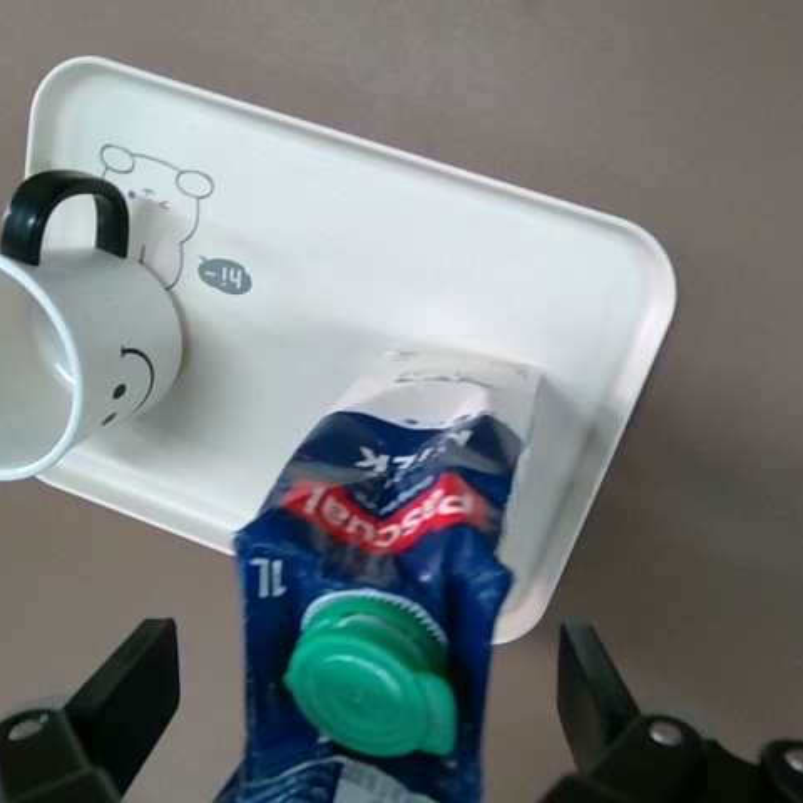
[request] What's the left-right and up-down distance between where the gripper is pointing and the milk at (378, 534)?
[reply] Slide 0.1 centimetres to the right and 2.9 centimetres up.
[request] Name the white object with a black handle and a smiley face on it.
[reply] A mug
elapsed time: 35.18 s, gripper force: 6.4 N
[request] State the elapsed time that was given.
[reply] The elapsed time is 35.18 s.
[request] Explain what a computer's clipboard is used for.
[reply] It temporarily holds copied or cut data so that it can be pasted elsewhere.
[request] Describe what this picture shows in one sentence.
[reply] A white tray with a cartoon drawing lies on a brownish surface with a mug and a blue milk carton, while two black gripper jaws reach in from the bottom.
